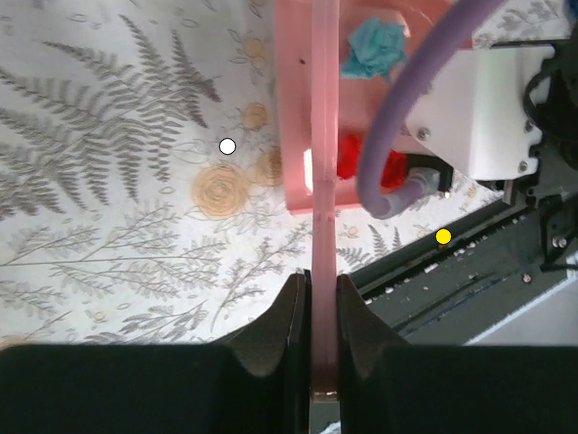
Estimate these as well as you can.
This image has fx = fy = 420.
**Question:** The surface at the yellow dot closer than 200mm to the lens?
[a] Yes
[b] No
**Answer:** [b] No

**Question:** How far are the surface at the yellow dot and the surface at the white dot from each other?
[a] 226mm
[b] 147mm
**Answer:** [a] 226mm

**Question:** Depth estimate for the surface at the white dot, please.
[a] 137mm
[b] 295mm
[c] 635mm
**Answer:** [b] 295mm

